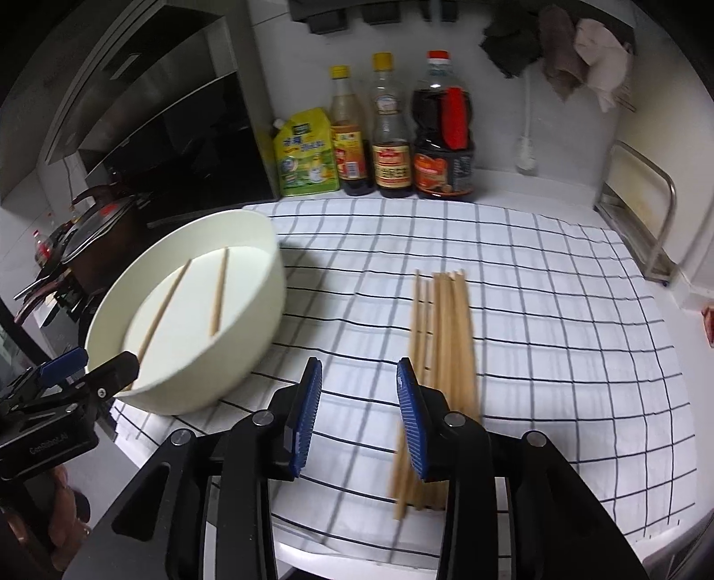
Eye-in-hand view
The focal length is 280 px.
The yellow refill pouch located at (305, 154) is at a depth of 19in.
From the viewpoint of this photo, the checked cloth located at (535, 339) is 9in away.
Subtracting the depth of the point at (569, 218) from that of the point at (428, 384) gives -6in.
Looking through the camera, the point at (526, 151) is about 14in away.
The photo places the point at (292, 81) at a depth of 15in.
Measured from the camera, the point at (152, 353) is 10in away.
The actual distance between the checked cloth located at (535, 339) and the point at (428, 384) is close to 5in.
